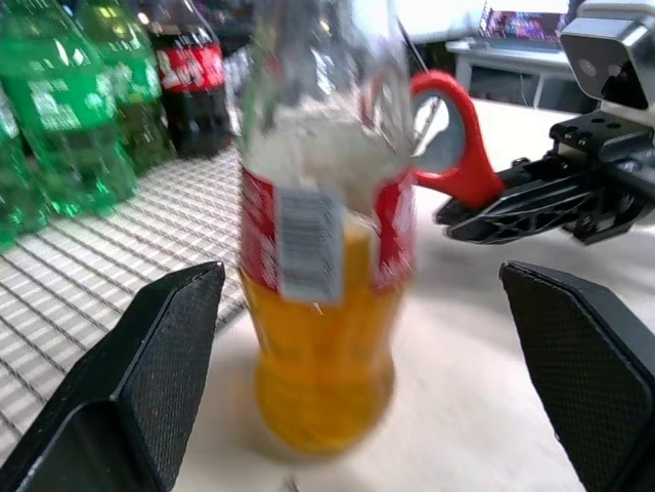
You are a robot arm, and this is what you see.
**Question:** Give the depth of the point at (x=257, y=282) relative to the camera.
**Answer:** Approx. 12.3 cm

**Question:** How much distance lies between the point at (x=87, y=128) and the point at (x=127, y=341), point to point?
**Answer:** Approx. 26.4 cm

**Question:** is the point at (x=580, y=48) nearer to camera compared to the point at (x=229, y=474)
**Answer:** Nope

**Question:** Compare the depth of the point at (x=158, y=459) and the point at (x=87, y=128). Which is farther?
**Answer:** The point at (x=87, y=128)

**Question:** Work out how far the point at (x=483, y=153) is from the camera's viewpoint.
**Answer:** Approx. 20.0 cm

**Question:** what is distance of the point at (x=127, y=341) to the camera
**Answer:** Approx. 6.4 cm

